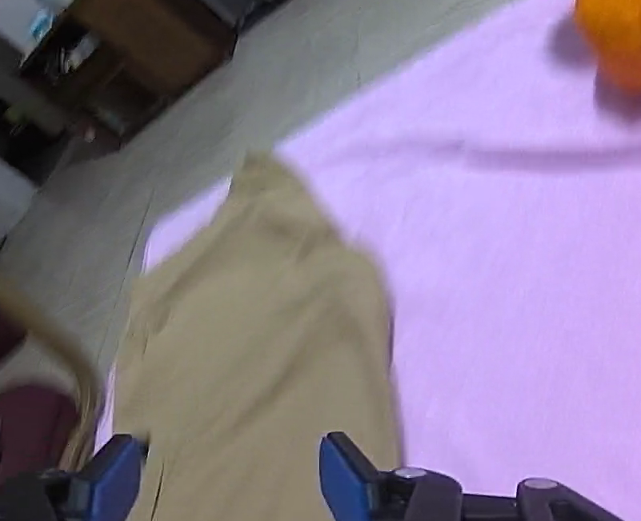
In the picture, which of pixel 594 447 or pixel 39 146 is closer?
pixel 594 447

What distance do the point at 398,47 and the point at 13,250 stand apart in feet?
8.733

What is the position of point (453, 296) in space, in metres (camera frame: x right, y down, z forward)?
(0.084, 0.022, 0.369)

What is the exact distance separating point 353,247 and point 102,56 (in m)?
2.167

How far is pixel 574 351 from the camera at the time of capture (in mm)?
292

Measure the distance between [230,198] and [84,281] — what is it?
1.546 metres

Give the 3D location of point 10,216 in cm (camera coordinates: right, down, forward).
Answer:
(-195.8, -31.0, 343.2)

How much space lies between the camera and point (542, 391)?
291 mm

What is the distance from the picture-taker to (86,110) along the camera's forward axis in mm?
2465

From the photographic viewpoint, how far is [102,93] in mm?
2380

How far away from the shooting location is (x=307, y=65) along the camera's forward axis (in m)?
1.694

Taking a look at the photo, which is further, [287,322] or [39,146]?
[39,146]

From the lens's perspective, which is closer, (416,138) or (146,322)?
(416,138)

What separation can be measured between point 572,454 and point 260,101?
1.652m

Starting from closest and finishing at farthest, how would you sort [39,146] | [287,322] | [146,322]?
[287,322] < [146,322] < [39,146]

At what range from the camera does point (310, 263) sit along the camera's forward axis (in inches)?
18.49

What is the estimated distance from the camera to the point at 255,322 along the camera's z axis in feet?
1.554

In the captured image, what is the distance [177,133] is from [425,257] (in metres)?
1.904

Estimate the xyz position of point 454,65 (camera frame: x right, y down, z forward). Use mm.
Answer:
(123, -174, 504)

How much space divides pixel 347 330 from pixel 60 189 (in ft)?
10.003

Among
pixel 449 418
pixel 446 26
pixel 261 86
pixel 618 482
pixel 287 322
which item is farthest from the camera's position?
pixel 261 86

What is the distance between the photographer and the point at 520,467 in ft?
0.896

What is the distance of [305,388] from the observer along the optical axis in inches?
15.37
